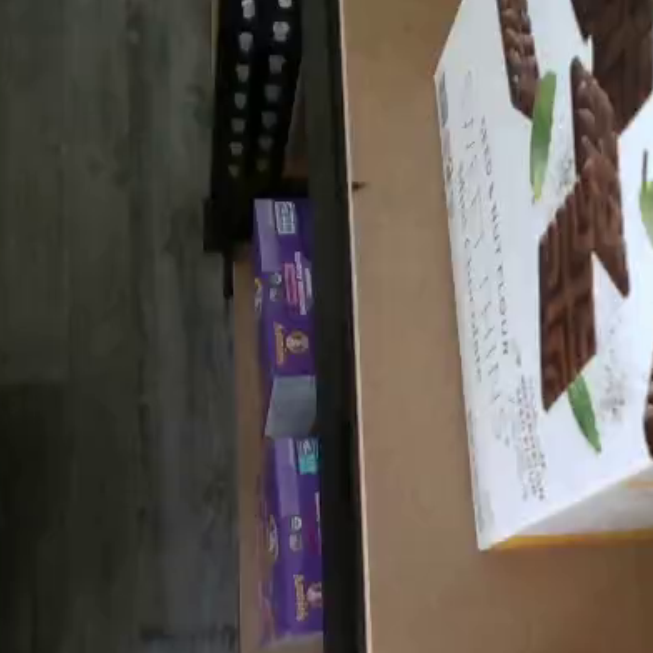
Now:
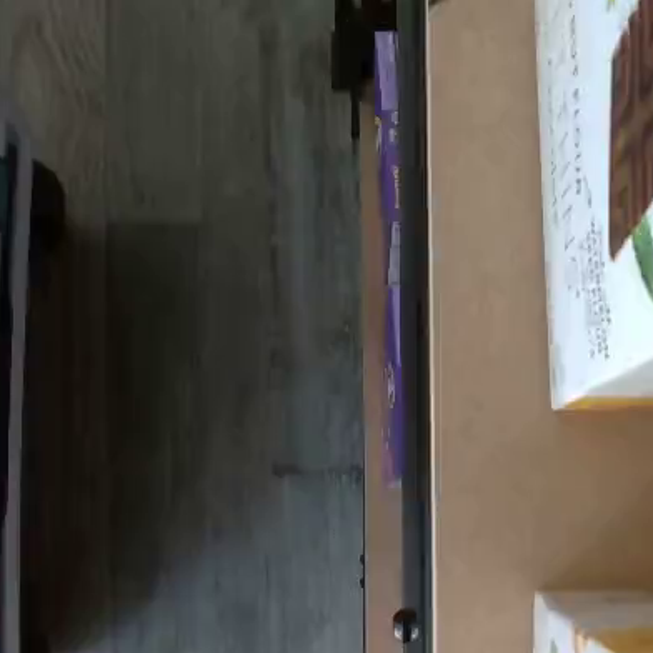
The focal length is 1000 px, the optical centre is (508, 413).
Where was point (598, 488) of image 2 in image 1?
[525, 623]
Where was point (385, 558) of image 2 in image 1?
out of view
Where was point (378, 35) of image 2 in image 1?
[258, 203]
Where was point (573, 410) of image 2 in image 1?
[499, 550]
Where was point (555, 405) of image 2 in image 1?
[482, 546]
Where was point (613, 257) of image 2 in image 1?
[547, 409]
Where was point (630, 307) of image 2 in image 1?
[567, 452]
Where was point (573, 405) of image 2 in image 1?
[501, 545]
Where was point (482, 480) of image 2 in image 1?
[416, 621]
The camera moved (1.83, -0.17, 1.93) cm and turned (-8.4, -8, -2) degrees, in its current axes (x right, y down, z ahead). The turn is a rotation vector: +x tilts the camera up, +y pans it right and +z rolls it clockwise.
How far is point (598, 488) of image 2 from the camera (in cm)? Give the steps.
In image 1: (525, 623)
Lens distortion: small
Corrected for the turn = (525, 623) rotated by (8.4, 8, 2) degrees = (660, 478)
Disparity in x = 660 - 598 = 62 px
Pixels from centre = 660 - 508 = 152 px
Depth = (focal length * move right - pixels from centre * move ahead) / disparity = (1000 * 1.83 - 152 * 1.93) / 62 = (1830 - 293.36) / 62 = 1536.64 / 62 = 24.8 cm
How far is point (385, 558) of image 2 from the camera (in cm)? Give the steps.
In image 1: out of view, so can't triangulate
Estimated depth ≈ 88.4 cm
